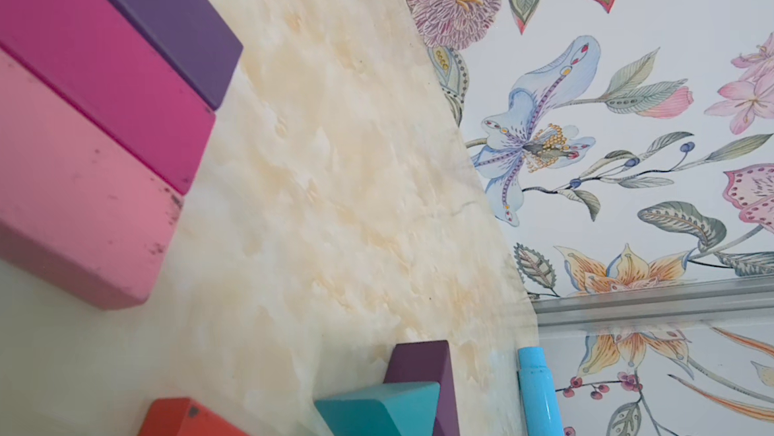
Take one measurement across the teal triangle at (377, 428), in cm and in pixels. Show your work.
True size: about 4.1 cm
Opposite edges: (330, 428), (433, 428)
Size in the image = 433 - 330 = 103 px
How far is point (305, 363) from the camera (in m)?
0.167
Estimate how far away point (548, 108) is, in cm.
45.9
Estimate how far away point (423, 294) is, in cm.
28.3
